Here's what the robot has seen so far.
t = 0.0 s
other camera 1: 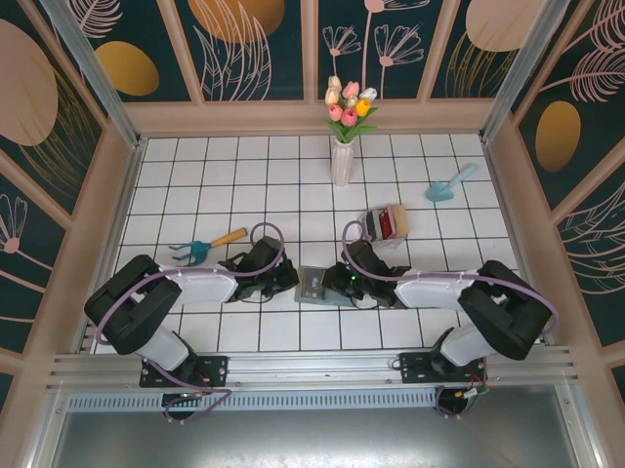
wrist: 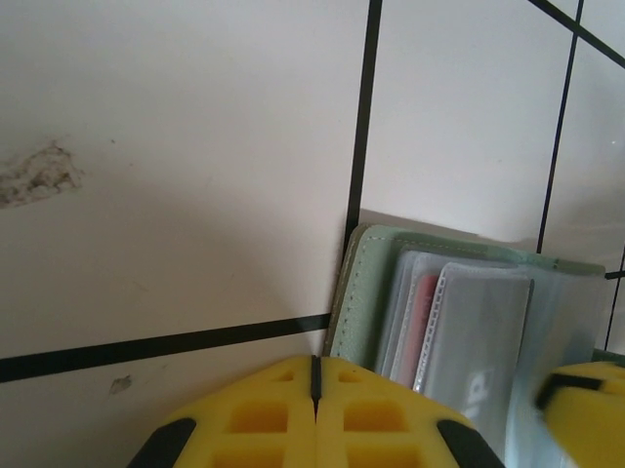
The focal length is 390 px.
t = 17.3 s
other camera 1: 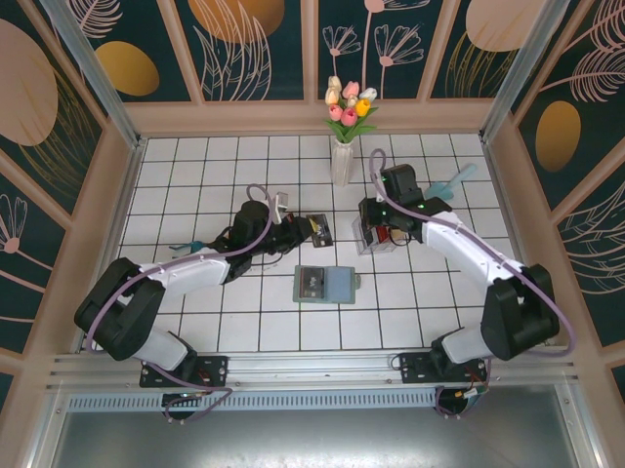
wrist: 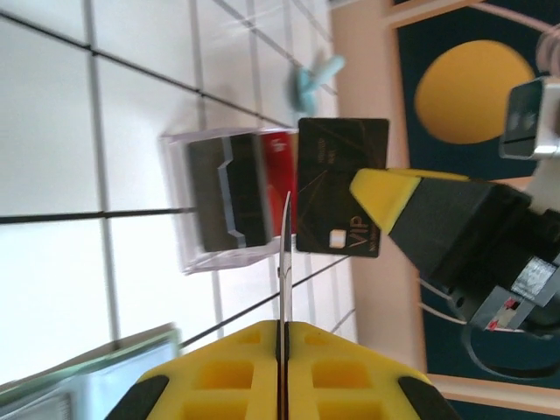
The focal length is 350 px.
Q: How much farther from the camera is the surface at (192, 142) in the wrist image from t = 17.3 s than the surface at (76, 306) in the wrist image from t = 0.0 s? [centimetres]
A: 20.3 centimeters.
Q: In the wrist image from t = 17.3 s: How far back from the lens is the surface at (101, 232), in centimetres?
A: 20.6 centimeters.
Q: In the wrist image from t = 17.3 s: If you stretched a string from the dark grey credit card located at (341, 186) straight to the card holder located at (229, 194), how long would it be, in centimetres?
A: 9.1 centimeters.
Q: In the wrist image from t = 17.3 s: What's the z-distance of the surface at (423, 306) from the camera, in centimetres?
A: 64.2 centimeters.
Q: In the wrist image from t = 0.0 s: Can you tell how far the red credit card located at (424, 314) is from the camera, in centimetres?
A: 10.0 centimeters.
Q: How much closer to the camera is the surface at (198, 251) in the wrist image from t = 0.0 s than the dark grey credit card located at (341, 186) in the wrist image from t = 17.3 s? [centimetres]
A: 13.7 centimeters.
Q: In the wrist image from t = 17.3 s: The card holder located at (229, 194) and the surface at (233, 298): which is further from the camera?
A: The surface at (233, 298).
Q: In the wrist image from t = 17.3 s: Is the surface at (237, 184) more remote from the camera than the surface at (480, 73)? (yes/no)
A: No.
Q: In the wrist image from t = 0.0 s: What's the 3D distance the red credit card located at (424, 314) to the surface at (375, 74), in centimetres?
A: 6.1 centimeters.
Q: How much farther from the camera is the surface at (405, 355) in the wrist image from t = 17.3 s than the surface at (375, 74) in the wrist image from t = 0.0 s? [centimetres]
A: 56.9 centimeters.
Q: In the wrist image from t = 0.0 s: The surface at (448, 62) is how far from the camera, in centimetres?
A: 10.6 centimeters.
